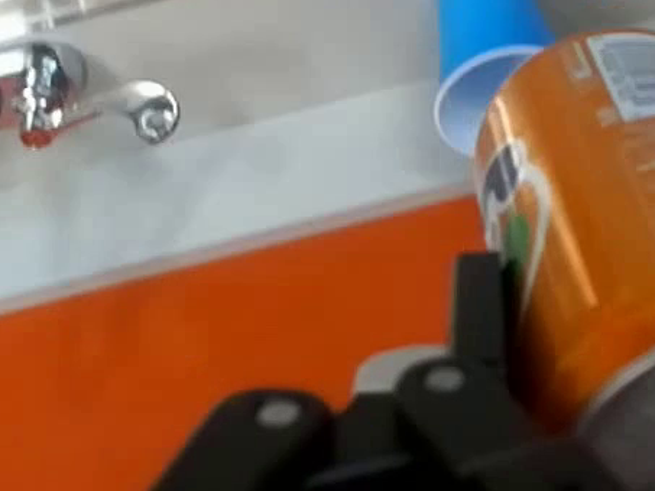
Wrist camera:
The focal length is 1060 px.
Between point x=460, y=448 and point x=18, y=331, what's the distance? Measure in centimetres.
68.0 cm
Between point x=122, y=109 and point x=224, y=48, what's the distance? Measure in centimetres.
9.1 cm
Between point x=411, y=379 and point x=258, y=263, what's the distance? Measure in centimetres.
60.1 cm
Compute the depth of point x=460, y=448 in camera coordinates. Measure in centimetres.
10.6 cm
